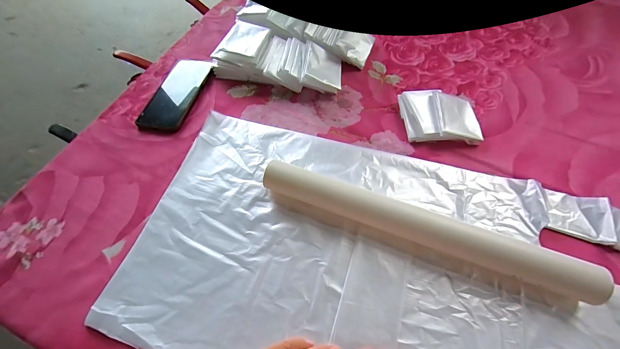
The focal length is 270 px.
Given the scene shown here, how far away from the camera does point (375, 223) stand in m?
0.316

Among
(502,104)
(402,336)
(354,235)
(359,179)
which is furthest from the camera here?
(502,104)

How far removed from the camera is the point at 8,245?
33.7 cm

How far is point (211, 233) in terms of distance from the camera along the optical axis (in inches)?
12.95

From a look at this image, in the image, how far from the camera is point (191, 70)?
0.467m

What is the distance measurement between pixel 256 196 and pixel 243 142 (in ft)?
0.303

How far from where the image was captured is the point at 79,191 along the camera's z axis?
369mm

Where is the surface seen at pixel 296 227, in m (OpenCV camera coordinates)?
(-0.017, 0.065, 0.327)

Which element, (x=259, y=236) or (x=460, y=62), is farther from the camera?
(x=460, y=62)

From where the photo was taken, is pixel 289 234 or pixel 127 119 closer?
pixel 289 234

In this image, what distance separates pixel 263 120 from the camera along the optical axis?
41.7 centimetres

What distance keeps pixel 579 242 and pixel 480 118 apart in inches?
7.71

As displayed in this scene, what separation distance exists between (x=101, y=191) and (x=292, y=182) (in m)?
0.268

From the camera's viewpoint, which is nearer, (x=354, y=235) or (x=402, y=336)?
(x=402, y=336)

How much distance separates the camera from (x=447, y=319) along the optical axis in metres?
0.271

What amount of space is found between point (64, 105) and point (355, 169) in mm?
1497

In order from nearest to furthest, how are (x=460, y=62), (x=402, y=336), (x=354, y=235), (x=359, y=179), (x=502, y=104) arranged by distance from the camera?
(x=402, y=336), (x=354, y=235), (x=359, y=179), (x=502, y=104), (x=460, y=62)

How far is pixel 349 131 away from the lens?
40.0cm

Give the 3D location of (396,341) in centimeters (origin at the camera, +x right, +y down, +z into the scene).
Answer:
(8.5, 16.4, 26.2)

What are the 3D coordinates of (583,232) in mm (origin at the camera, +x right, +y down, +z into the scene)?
(312, 67, 305)

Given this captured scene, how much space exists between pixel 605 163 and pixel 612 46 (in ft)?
0.895

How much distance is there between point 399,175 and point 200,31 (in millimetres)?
500

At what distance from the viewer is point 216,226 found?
1.096ft
